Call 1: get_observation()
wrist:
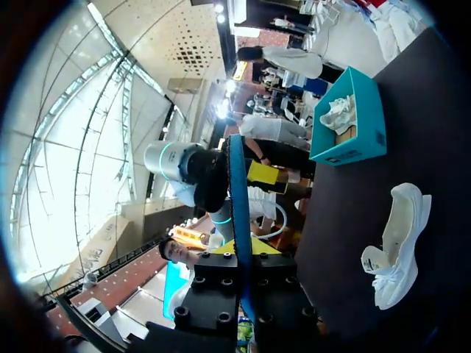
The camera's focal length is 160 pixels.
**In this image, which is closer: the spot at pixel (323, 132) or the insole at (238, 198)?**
the insole at (238, 198)

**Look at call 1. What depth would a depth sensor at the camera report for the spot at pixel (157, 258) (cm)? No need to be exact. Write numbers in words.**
three hundred eighteen centimetres

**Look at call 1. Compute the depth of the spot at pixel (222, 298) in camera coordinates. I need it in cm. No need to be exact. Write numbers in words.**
six centimetres

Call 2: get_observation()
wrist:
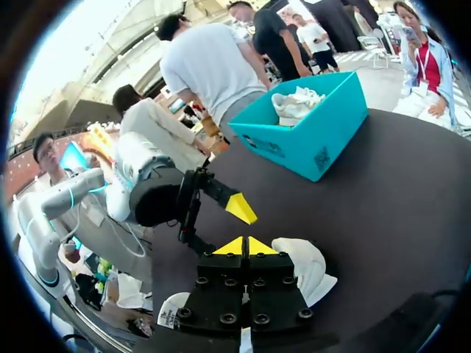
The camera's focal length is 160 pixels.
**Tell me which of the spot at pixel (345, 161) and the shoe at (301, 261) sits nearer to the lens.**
the shoe at (301, 261)

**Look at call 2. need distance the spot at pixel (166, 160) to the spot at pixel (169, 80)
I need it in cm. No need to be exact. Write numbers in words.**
sixty-eight centimetres

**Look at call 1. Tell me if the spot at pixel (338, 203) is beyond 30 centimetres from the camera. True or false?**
true

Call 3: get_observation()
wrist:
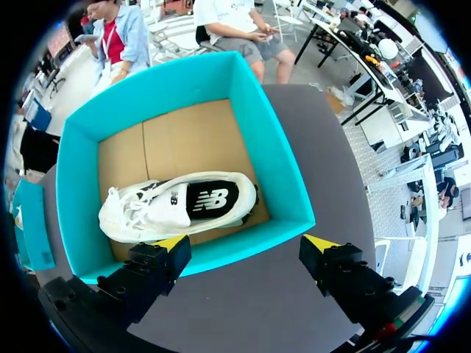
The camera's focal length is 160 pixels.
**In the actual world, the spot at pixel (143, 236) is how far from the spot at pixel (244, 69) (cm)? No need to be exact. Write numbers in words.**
twenty-nine centimetres

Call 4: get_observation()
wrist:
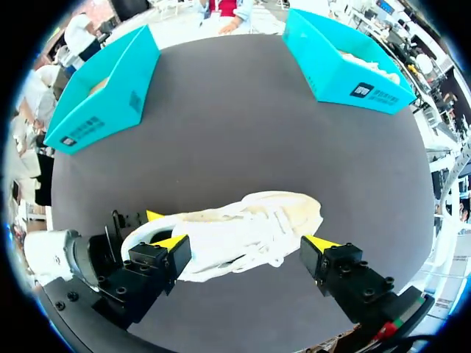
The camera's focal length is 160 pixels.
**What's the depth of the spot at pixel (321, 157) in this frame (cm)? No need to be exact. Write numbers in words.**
twenty-eight centimetres

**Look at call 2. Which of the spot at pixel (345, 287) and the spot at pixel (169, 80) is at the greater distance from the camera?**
the spot at pixel (169, 80)

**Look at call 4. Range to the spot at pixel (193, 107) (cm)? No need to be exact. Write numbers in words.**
twenty-eight centimetres

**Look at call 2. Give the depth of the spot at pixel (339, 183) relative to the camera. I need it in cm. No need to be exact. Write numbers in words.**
twenty-seven centimetres

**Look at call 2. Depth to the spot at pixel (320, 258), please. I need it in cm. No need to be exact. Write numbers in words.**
fifteen centimetres

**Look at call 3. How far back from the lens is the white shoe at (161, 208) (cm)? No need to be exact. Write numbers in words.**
seventeen centimetres

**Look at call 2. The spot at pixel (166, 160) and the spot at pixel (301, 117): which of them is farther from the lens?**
the spot at pixel (301, 117)

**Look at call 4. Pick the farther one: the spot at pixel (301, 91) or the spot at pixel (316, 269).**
the spot at pixel (301, 91)

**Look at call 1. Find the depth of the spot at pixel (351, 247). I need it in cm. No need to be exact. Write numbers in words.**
forty-two centimetres

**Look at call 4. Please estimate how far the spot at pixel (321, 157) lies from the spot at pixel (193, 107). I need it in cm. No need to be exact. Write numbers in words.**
twenty-eight centimetres

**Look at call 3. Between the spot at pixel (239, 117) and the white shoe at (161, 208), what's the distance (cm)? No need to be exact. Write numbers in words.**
twenty-three centimetres

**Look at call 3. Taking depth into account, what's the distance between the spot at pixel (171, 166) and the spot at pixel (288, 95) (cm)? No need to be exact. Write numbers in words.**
thirty-five centimetres

